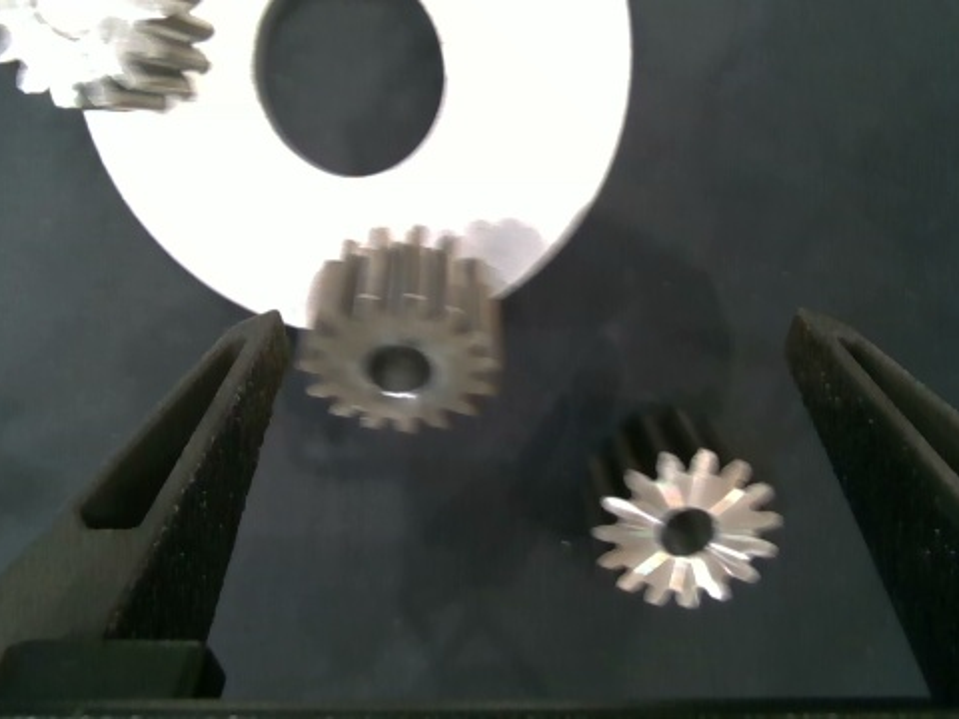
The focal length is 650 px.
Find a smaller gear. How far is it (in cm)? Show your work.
Location: (402, 346)
Edge pixels: (310, 329), (498, 329)
Size in the image = 498 - 310 = 188 px
Actual size ≈ 4.0 cm
Distance = focal length * actual size / size in the image = 650 * 4.0 / 188 = 13.8 cm
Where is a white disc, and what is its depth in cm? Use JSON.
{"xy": [252, 216], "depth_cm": 17.0}
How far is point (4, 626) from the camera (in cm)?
6.5
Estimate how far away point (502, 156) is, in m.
0.163
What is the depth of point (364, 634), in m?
0.224
